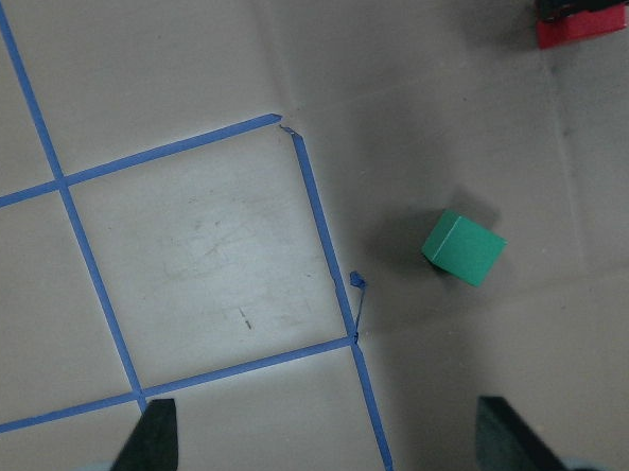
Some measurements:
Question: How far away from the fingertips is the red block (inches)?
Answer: 15.6 inches.

